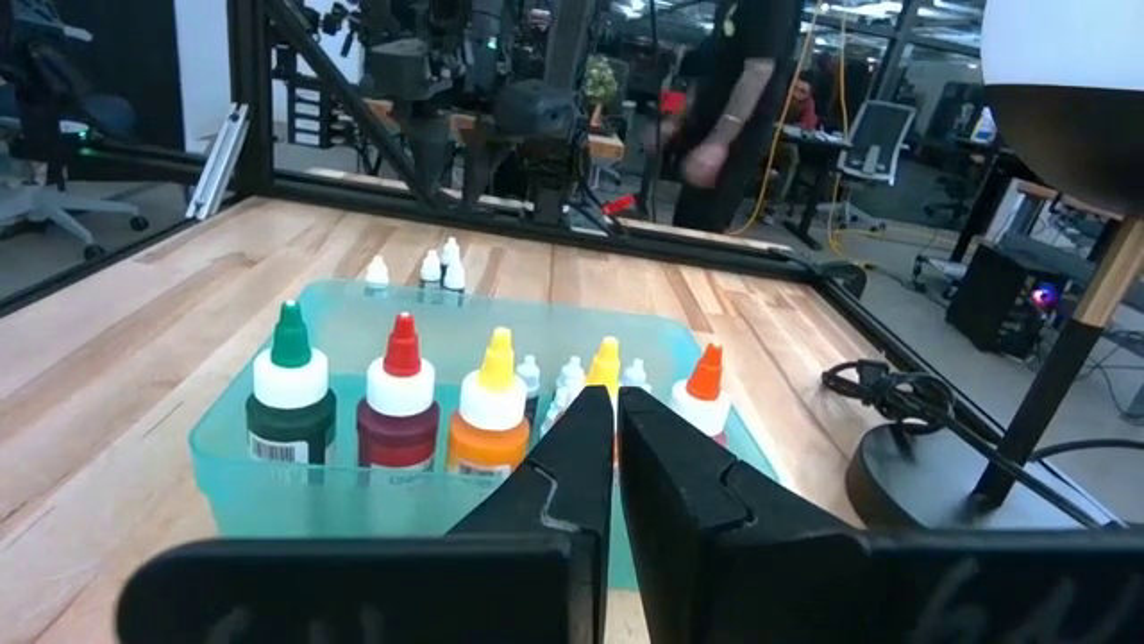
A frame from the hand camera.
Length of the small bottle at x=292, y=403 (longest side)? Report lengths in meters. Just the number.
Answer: 0.061
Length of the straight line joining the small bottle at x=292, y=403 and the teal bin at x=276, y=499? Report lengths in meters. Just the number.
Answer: 0.038
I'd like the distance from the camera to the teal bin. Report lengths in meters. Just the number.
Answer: 0.219
